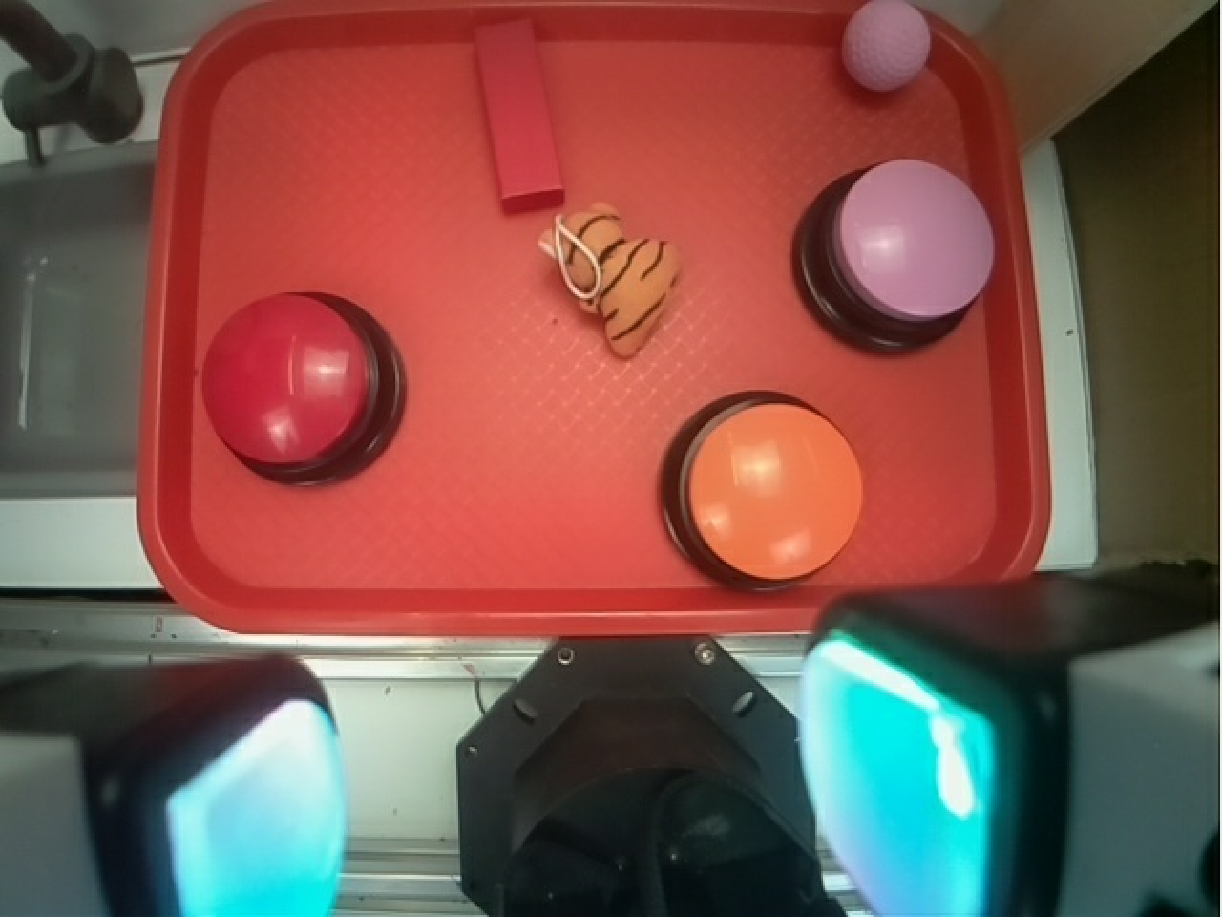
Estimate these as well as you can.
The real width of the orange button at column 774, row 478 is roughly 7.1 centimetres.
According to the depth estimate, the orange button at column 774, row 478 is 25.2 centimetres from the camera.
